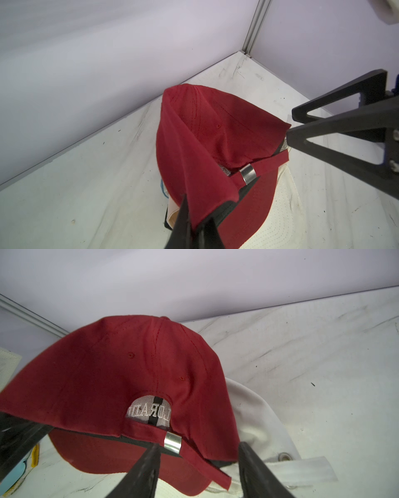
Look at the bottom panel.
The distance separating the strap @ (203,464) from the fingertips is 6 centimetres.
